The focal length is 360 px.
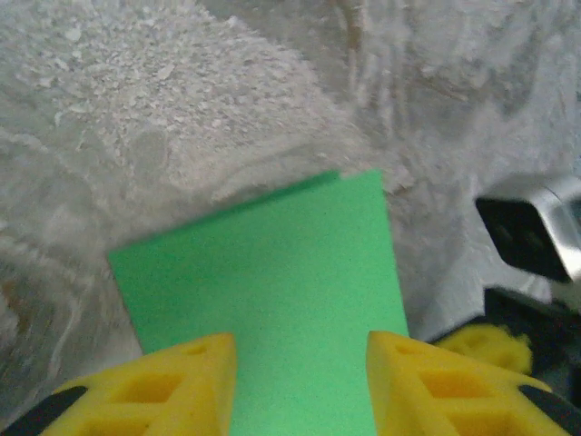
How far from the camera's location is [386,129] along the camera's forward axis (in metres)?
0.173

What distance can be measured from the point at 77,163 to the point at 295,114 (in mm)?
76

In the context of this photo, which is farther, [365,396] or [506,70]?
[506,70]

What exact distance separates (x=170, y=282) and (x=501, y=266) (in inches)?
11.28

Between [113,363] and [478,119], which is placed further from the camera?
[478,119]

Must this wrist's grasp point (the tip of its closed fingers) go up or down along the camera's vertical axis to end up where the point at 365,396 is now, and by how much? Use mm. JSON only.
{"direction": "down", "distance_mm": 39}

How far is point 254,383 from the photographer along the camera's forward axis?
0.121 metres

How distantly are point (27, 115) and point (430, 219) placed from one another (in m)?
0.193

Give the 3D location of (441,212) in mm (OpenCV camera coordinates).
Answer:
(90, -4, 218)

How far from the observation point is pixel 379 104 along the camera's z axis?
0.167m

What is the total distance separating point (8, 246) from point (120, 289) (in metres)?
0.028

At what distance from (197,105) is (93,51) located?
3.0 centimetres

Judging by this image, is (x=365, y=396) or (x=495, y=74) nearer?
(x=365, y=396)

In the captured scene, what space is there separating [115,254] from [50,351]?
28mm

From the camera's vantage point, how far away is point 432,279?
21.8 centimetres

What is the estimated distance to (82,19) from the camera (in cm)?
8.7

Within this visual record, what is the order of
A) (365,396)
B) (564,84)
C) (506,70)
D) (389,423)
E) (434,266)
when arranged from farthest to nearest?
(564,84)
(506,70)
(434,266)
(365,396)
(389,423)

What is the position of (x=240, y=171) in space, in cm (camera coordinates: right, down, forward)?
(-1.9, -1.6, 12.1)

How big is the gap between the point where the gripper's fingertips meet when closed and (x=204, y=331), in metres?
0.034

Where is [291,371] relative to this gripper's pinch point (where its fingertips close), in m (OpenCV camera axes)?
(-0.002, 0.020, 0.036)

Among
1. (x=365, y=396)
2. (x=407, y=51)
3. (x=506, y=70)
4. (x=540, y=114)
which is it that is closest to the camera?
(x=365, y=396)

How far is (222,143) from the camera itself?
0.379 ft

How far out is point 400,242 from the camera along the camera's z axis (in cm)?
19.1

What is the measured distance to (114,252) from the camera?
0.096 meters

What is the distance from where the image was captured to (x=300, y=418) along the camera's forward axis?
0.133 m

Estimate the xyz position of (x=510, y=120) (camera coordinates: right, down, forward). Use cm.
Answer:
(17.1, -7.8, 27.9)

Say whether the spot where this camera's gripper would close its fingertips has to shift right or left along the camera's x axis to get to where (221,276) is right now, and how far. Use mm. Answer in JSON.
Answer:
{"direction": "left", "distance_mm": 24}
